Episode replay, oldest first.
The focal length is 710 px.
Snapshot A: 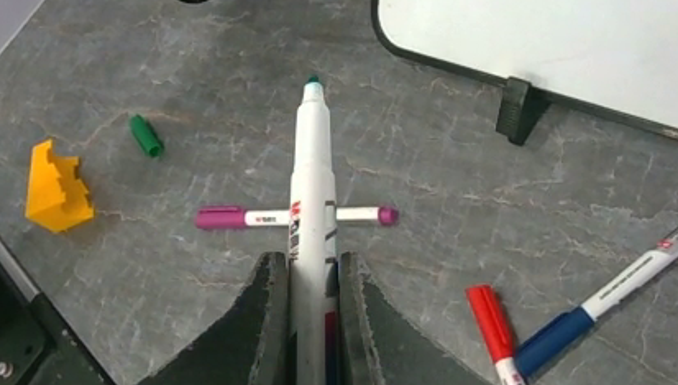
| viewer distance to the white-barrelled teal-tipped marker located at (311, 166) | 15.6 cm |
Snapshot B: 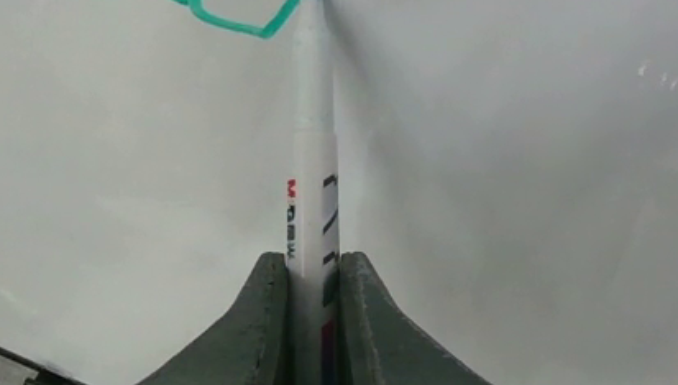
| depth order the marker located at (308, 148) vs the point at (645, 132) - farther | the point at (645, 132) |
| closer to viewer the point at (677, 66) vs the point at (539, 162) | the point at (677, 66) |
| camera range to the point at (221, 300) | 23.5 cm |
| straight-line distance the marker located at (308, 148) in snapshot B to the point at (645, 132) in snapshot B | 7.2 cm |
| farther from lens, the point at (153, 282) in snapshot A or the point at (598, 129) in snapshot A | the point at (153, 282) in snapshot A |
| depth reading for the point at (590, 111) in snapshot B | 14.8 cm |
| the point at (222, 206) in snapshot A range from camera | 46.4 cm |
